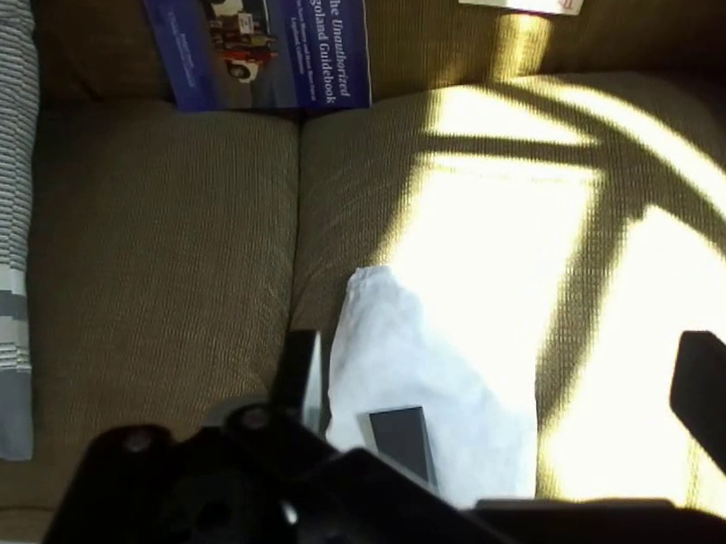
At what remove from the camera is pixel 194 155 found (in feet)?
2.37

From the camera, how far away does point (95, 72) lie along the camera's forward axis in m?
0.75

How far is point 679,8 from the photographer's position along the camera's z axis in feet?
2.15

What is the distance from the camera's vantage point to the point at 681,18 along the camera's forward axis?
66.2 centimetres

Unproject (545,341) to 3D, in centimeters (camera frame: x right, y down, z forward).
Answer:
(15.9, 6.0, 56.9)

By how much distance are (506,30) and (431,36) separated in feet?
0.25

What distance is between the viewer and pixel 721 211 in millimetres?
587

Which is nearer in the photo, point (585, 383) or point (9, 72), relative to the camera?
point (585, 383)

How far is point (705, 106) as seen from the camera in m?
0.65

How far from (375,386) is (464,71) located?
36.5cm

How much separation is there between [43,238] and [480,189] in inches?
17.23

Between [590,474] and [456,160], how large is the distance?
0.32 meters

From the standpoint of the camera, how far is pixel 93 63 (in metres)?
0.74

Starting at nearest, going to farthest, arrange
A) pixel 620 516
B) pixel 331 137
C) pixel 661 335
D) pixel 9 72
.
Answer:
pixel 620 516
pixel 661 335
pixel 9 72
pixel 331 137

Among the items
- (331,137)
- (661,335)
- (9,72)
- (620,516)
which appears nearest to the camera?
(620,516)

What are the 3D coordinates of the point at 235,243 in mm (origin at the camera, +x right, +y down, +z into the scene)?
(-130, -29, 672)

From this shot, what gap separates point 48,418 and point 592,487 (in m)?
0.50

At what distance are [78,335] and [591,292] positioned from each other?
474mm

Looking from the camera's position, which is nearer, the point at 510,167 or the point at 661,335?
the point at 661,335

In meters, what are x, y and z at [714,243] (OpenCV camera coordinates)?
(0.310, -0.025, 0.577)

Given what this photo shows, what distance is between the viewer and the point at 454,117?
2.244ft

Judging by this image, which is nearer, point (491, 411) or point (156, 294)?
point (491, 411)

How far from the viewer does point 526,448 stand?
56.6 cm
